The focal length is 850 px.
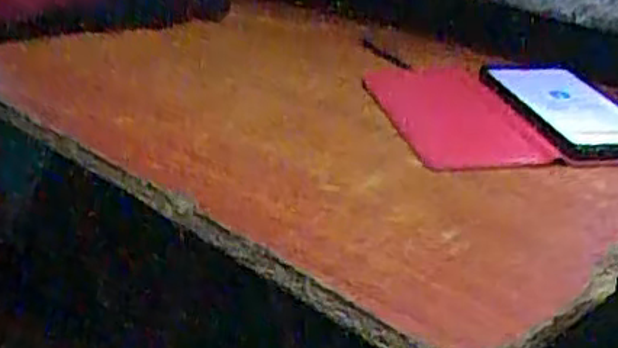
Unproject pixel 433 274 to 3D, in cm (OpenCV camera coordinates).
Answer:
(6.2, 5.0, 41.8)

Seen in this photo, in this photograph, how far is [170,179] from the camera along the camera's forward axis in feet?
1.655

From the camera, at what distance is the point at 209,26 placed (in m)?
0.799

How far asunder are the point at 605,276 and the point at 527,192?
0.090m

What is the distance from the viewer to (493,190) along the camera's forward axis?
501 millimetres

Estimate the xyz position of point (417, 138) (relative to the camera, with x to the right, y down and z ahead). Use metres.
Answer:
(0.072, -0.024, 0.562)

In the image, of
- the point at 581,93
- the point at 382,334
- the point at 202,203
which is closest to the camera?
the point at 382,334

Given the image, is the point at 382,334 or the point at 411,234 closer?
the point at 382,334

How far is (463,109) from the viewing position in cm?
58.7

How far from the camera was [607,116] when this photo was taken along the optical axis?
0.606m

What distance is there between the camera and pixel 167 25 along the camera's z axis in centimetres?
81.0

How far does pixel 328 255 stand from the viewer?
1.388 ft

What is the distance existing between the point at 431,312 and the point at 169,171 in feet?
0.649

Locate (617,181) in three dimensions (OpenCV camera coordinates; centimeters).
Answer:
(19.7, 0.5, 53.2)

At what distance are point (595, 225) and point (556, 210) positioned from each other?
24 mm

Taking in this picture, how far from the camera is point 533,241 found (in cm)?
45.3

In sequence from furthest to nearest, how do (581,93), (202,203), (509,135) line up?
1. (581,93)
2. (509,135)
3. (202,203)

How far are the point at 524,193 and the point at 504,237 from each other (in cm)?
6.0

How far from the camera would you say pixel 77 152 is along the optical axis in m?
0.545

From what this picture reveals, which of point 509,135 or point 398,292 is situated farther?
point 509,135

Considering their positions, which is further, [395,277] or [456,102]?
[456,102]

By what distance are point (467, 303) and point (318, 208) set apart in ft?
0.357

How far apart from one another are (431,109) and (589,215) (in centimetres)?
14.4
